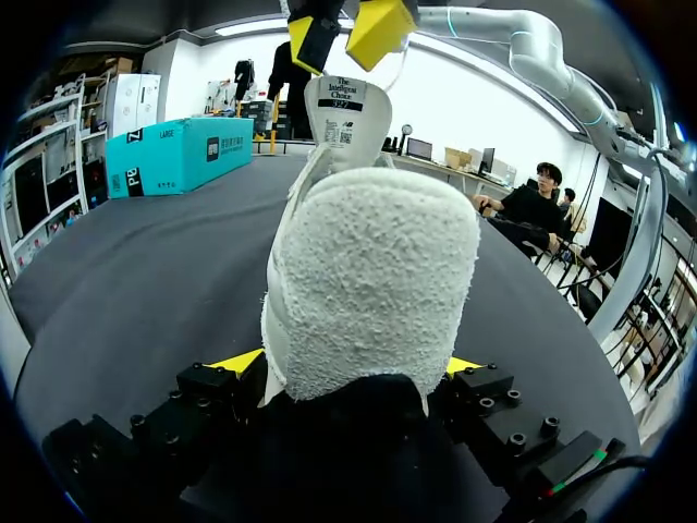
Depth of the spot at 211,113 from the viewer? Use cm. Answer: 241.7
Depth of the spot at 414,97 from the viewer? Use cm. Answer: 239.1
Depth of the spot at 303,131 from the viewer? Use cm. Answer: 227.8
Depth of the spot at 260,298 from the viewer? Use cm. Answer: 17.1
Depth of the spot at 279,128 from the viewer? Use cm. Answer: 228.7
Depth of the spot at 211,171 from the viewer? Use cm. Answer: 44.4
